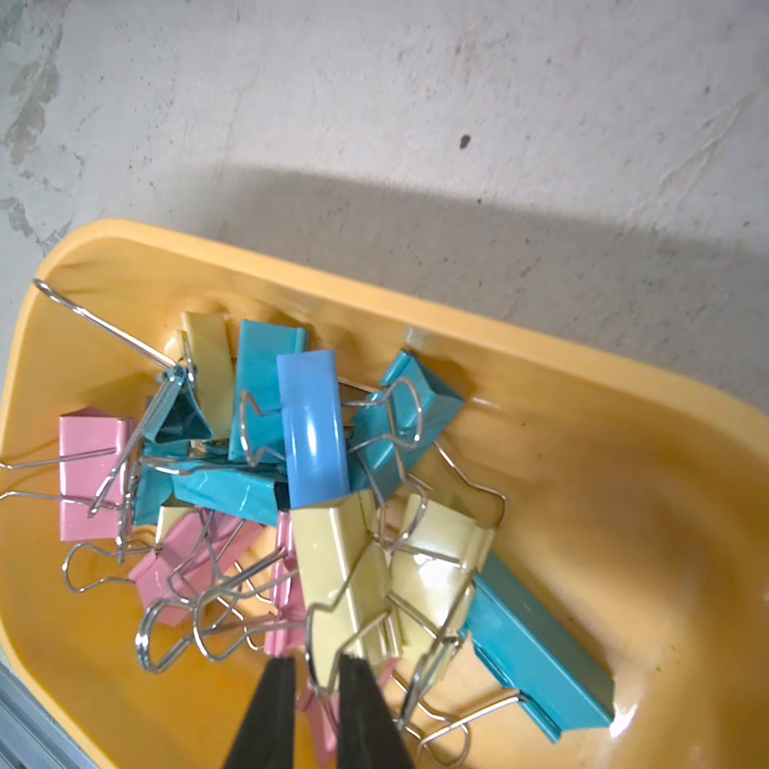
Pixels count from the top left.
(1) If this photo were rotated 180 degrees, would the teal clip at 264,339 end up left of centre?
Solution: No.
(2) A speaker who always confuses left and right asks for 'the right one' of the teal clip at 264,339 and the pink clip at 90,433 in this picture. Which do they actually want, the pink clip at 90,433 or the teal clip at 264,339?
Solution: The pink clip.
